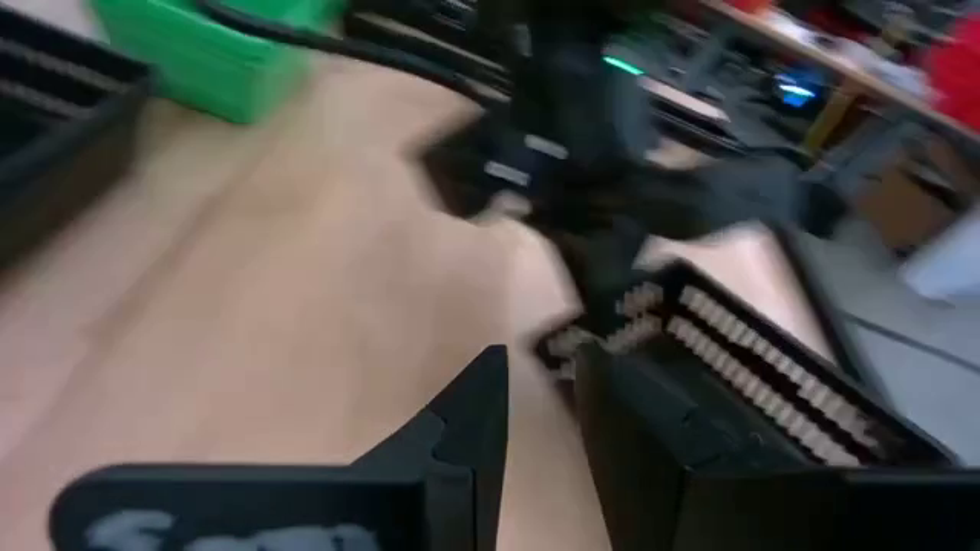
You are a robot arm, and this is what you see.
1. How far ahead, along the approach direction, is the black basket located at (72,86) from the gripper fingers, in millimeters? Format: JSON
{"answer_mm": 186}
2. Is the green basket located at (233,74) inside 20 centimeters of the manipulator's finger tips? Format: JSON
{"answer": false}
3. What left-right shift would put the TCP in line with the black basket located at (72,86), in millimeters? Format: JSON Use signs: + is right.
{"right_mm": -235}
